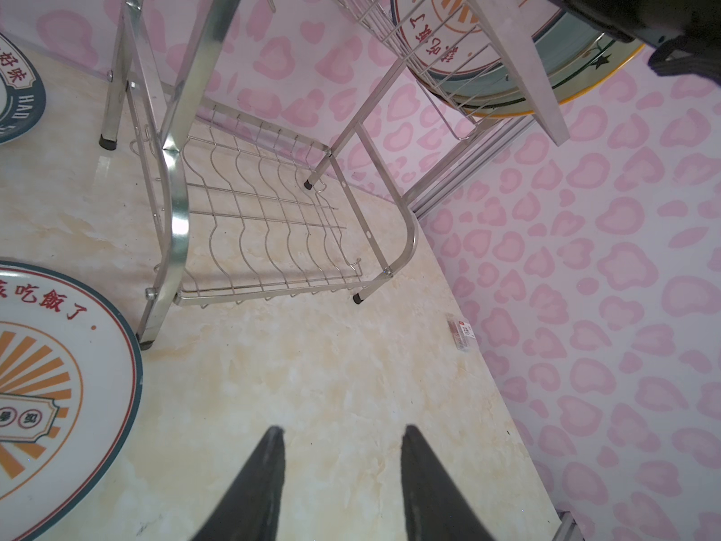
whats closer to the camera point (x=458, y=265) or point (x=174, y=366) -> point (x=174, y=366)
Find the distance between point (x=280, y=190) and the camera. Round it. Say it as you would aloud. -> fifty-one centimetres
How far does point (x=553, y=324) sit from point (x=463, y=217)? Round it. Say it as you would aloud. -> thirty-three centimetres
